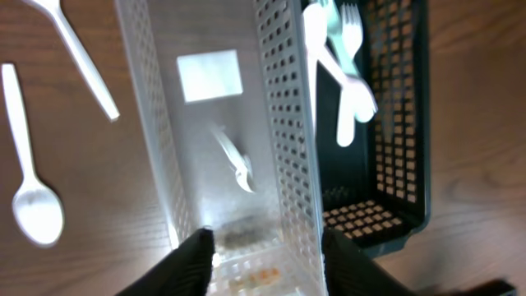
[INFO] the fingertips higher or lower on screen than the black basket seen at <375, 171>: Lower
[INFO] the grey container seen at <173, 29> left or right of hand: Left
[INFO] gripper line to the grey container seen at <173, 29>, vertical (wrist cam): Up by 6.3 centimetres
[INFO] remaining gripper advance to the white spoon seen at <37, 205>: 12.4 centimetres
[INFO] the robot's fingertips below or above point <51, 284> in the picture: Above
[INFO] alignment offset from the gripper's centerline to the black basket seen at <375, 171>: Right by 13.6 centimetres, then down by 9.7 centimetres
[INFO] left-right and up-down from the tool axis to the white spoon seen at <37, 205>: Left by 20.9 centimetres, then down by 8.3 centimetres
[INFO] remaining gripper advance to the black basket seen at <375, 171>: 21.1 centimetres
